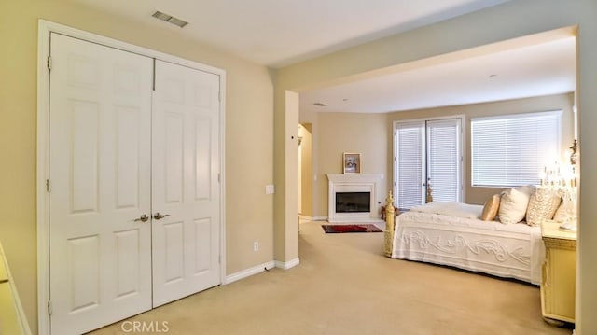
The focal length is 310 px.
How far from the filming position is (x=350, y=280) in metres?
3.77

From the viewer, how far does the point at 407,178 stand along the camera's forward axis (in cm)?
777

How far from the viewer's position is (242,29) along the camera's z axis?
302 cm

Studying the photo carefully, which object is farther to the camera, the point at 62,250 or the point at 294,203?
the point at 294,203

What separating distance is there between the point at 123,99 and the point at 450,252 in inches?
169

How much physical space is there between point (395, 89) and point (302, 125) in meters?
3.03

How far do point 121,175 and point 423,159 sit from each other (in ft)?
21.8

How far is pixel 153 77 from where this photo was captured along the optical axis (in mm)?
3023

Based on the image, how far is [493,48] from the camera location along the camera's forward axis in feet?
8.84

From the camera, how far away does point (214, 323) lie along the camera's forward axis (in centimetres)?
274

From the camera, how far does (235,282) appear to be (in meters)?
3.70

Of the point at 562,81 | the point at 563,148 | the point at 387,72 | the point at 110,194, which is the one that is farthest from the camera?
the point at 563,148

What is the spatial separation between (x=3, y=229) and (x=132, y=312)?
1248 mm

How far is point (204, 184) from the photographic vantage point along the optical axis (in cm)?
345

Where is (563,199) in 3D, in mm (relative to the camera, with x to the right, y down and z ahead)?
(2966, 355, 3471)

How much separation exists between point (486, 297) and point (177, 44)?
4174 mm

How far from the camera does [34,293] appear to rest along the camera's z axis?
2336 mm

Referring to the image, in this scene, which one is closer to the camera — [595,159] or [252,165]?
[595,159]

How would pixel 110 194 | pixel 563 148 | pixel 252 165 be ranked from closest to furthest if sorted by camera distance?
pixel 110 194
pixel 252 165
pixel 563 148

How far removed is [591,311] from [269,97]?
12.2 feet

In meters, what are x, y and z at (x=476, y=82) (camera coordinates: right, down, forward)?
(2.87, -1.37, 5.02)

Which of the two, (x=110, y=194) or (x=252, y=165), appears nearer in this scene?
(x=110, y=194)

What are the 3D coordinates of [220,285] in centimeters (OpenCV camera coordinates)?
(-90, 136, 359)
